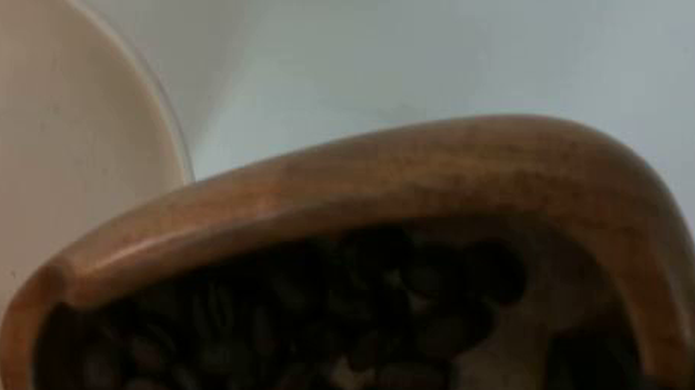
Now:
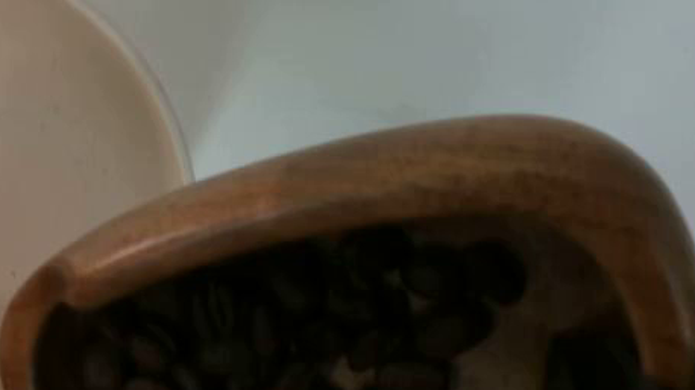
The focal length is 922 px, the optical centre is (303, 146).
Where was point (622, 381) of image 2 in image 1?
on the gripper
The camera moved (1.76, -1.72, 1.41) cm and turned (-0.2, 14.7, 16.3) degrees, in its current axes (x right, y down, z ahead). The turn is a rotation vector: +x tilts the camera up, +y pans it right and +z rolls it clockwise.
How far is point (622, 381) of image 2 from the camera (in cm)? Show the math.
In image 1: it moves with the camera, so can't triangulate
Depth ≈ 10.1 cm
